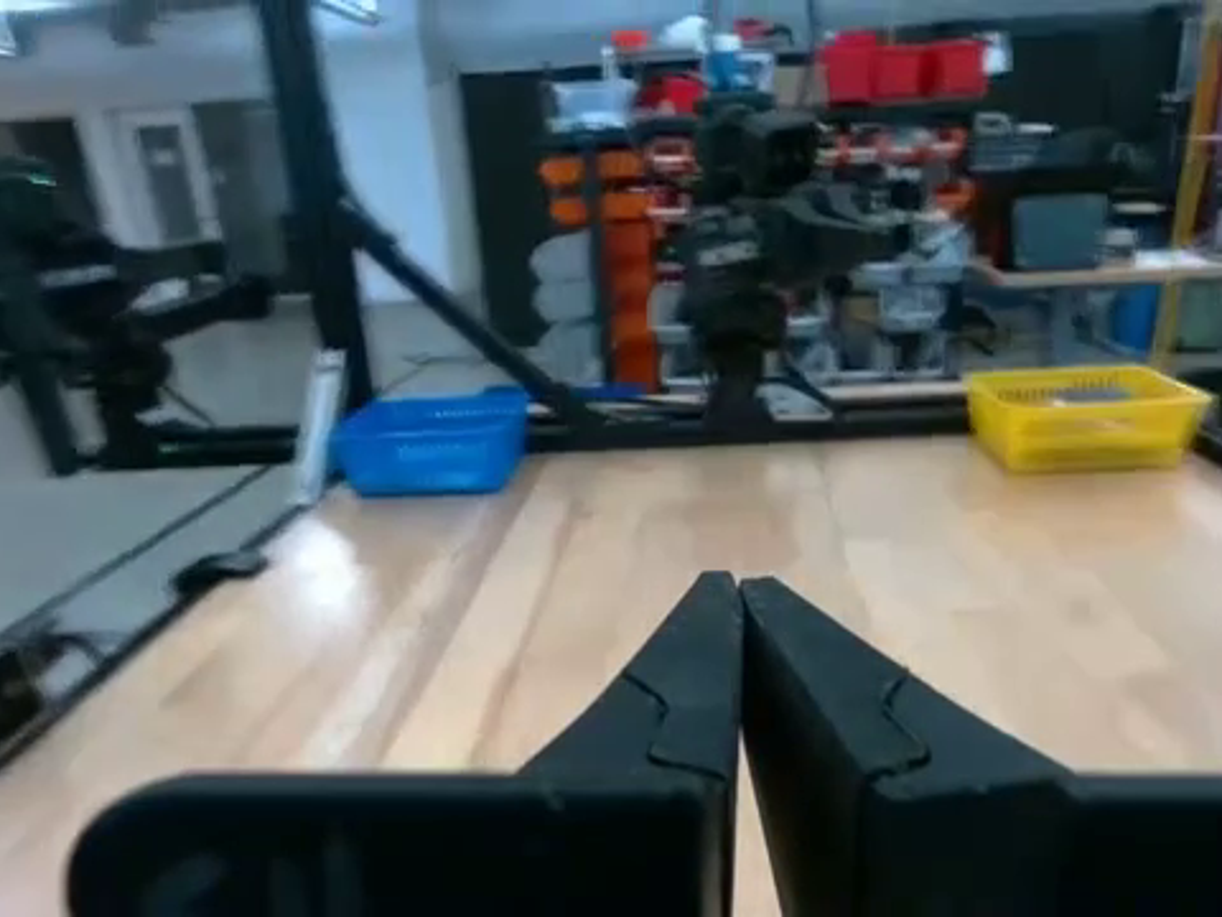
Along the viewing direction, how far away is the blue basket at pixel column 418, row 444?
The photo places the blue basket at pixel column 418, row 444 at a depth of 607 mm.
how big is the blue basket at pixel column 418, row 444 lengthwise
End to end, the blue basket at pixel column 418, row 444 spans about 141 mm.
